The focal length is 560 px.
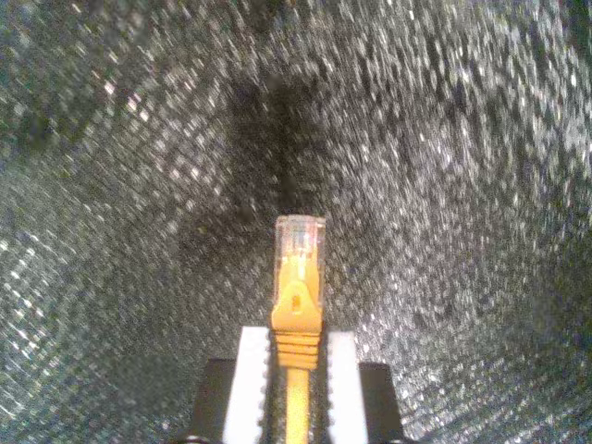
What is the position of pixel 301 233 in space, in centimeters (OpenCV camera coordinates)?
(0.0, 0.3, 13.1)

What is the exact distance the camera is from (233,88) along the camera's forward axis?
35.5 cm

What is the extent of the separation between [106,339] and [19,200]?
0.104 m

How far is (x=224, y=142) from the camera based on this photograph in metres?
0.355

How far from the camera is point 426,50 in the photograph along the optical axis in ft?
1.148

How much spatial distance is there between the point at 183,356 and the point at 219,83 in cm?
17.3

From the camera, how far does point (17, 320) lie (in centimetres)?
35.9

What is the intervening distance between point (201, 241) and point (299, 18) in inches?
5.97

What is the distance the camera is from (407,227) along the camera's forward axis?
0.354 meters

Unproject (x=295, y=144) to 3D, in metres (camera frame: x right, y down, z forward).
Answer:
(-0.005, -0.047, 0.355)

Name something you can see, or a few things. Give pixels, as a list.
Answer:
- clear plug [301, 242]
- cable [298, 324]

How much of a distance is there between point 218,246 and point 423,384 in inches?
6.03

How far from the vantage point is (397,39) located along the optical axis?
0.351 m

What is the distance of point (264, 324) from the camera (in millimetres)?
354

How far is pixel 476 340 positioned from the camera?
1.149 feet
